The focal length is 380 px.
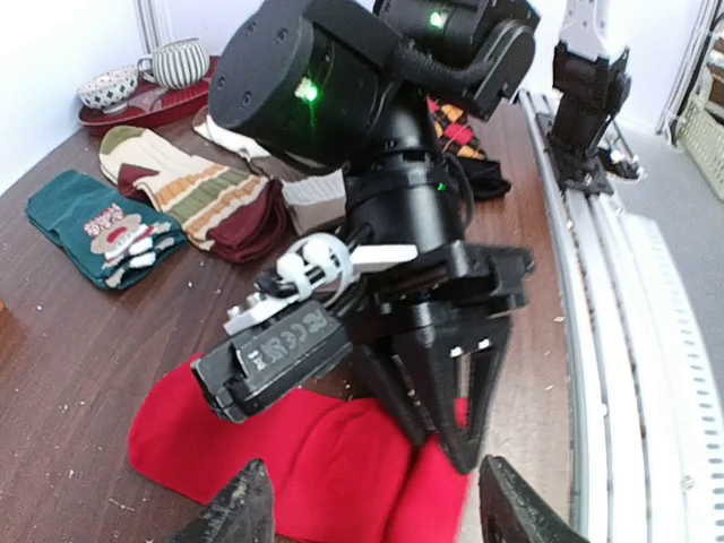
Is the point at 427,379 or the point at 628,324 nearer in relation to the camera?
the point at 427,379

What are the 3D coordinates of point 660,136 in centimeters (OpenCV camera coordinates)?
(51.5, -26.0, 51.3)

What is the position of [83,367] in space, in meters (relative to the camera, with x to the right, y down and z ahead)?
(-0.203, 0.060, 0.210)

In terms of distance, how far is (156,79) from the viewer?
52.4 cm

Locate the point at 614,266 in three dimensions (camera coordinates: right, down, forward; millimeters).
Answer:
(212, -13, 287)

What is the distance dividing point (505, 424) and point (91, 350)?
0.924 ft

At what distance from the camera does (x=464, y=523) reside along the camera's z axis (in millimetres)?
163

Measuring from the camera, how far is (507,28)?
148 mm

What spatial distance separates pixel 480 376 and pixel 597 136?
0.363 metres

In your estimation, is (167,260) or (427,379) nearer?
(427,379)

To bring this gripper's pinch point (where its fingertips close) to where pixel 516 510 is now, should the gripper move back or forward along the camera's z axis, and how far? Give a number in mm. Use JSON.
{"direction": "back", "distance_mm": 29}

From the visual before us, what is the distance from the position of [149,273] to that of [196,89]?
17.38 inches

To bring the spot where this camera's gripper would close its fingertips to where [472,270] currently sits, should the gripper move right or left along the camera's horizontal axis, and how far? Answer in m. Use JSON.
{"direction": "right", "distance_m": 0.035}

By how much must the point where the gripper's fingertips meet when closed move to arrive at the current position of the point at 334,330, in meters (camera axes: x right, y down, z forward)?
(-0.014, -0.035, 0.036)

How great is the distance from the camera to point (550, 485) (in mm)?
174

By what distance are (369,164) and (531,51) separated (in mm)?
105

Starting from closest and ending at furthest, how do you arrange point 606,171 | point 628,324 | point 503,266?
point 503,266 → point 628,324 → point 606,171

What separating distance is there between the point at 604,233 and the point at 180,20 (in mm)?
829

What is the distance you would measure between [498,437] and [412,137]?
0.167 meters

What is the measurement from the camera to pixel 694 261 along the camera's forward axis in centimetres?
29.5

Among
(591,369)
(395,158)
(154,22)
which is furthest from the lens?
(154,22)

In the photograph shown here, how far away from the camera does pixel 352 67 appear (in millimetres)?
132

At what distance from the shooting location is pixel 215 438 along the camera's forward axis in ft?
0.584

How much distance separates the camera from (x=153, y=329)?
0.235 meters

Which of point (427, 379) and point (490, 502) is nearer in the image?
point (490, 502)

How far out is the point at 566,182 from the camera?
14.10 inches

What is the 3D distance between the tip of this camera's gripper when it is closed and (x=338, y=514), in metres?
0.087
